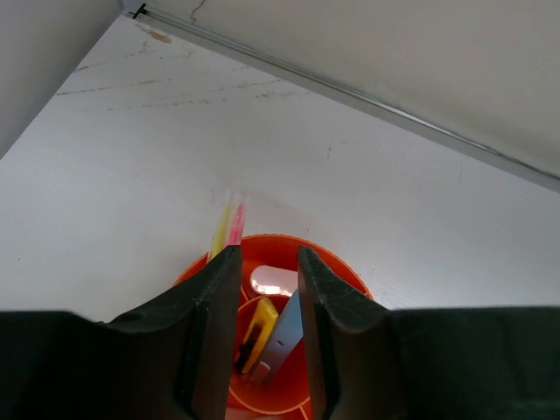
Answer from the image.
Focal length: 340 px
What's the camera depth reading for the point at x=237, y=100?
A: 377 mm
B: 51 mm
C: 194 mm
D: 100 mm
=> A
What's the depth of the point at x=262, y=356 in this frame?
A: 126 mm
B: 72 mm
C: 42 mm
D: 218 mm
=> D
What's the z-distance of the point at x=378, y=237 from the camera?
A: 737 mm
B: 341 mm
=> B
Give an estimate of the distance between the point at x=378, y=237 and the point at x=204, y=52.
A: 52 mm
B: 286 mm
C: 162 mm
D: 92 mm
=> B
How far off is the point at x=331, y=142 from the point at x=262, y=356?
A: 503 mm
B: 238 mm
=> B
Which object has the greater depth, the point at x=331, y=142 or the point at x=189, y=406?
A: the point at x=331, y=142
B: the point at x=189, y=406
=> A
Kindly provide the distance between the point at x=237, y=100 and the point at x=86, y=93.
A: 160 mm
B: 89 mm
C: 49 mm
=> A
